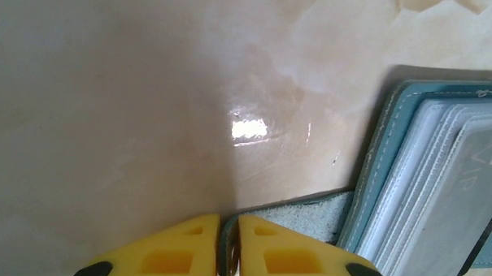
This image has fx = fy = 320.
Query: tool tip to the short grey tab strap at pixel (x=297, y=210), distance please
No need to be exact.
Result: about 24 mm
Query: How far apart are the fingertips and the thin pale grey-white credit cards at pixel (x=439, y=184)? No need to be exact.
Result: about 80 mm
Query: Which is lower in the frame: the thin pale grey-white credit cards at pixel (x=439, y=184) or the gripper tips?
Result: the gripper tips
